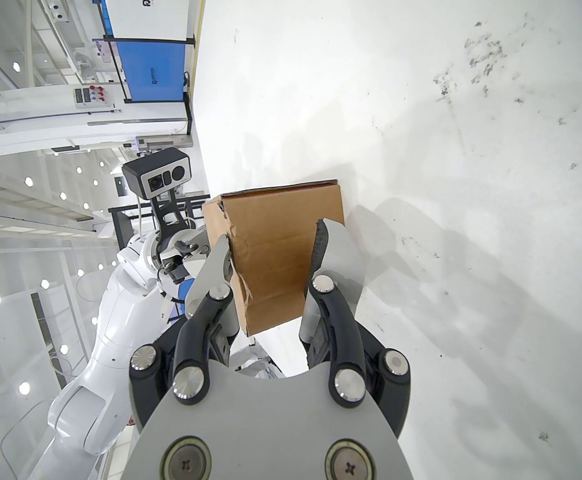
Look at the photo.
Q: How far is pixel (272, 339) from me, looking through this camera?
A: I'd say 38.8 cm.
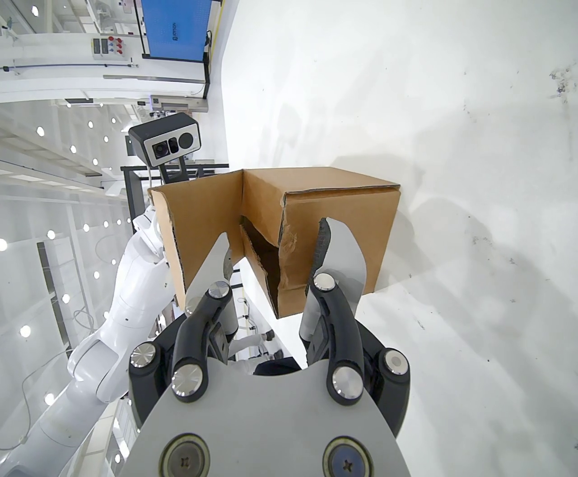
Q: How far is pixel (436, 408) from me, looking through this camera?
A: I'd say 12.5 cm.
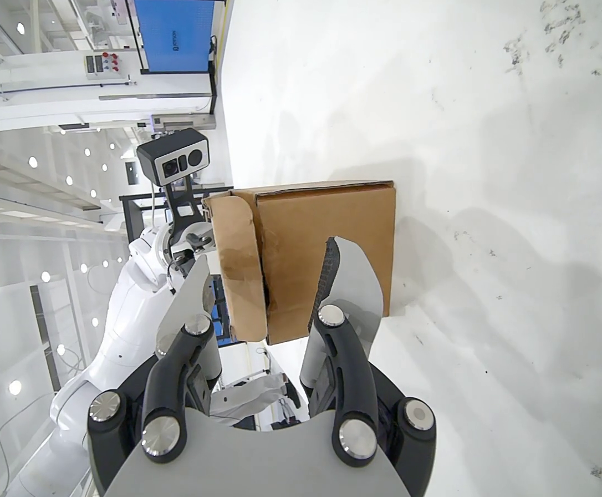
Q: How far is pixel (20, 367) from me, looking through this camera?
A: I'd say 307.0 cm.
